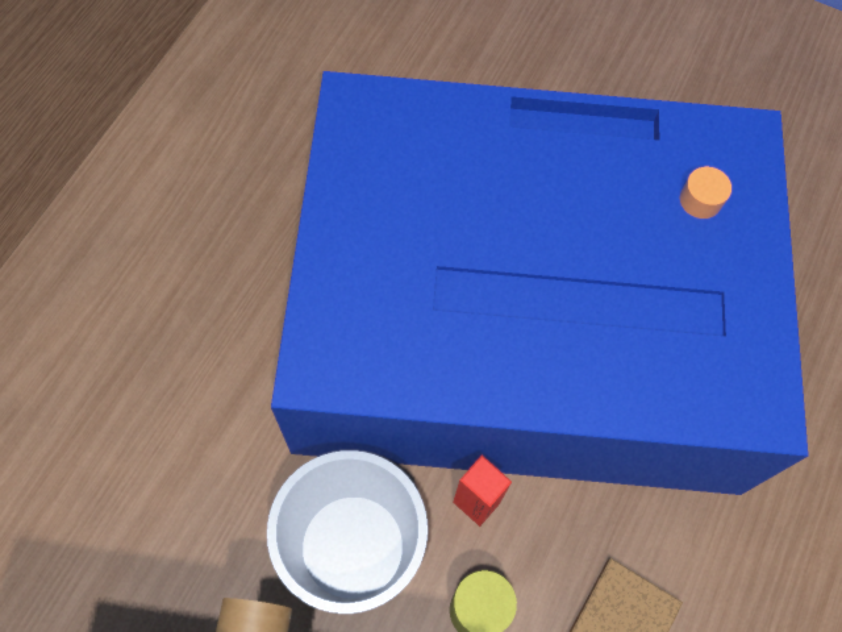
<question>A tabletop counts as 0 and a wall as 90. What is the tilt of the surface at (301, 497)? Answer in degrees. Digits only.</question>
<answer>83</answer>
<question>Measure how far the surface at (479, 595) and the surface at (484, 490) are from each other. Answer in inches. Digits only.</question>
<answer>1.7</answer>
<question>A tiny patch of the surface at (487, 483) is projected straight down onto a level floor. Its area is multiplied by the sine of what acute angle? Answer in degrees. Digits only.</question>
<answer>90</answer>
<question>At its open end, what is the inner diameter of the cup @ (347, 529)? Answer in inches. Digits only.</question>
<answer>2.3</answer>
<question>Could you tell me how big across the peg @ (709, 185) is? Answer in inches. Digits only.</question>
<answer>0.7</answer>
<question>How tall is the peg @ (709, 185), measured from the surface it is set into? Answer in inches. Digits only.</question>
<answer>0.5</answer>
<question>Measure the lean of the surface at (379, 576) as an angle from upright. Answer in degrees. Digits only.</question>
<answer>89</answer>
